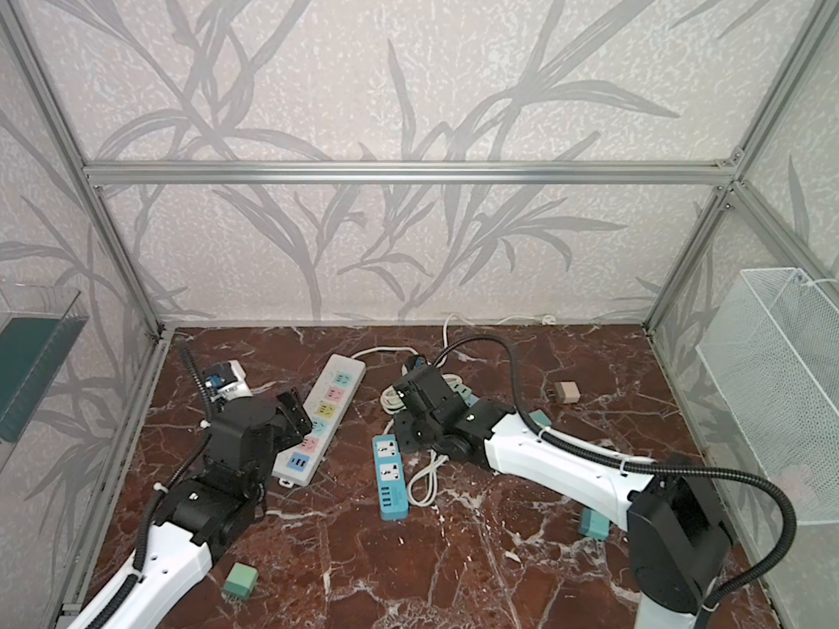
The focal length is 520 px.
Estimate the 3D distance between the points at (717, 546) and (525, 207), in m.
0.749
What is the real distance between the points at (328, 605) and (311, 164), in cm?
77.5
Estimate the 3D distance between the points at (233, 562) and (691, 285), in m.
1.103
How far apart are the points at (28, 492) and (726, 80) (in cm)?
134.3
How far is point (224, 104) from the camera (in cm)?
89.8
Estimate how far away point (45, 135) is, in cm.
88.7
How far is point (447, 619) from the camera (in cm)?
83.5
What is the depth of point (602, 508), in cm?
53.1
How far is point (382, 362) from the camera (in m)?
1.181
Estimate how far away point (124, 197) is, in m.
1.024
